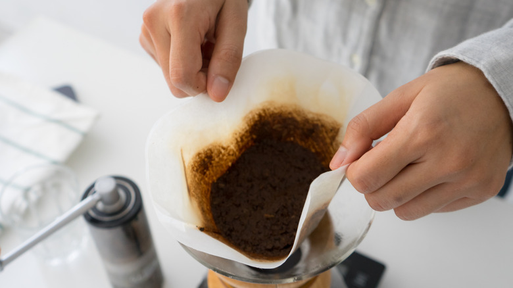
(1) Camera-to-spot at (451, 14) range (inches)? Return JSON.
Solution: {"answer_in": 16.0}
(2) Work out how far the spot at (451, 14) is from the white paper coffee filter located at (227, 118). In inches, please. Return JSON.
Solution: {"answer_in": 6.9}
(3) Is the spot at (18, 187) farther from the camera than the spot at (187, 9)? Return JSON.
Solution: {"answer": true}
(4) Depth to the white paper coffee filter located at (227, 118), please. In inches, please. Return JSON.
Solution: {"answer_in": 13.2}
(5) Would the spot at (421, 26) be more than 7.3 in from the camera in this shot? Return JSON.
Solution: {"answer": true}
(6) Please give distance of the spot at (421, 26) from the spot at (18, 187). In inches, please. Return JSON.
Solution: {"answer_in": 11.8}
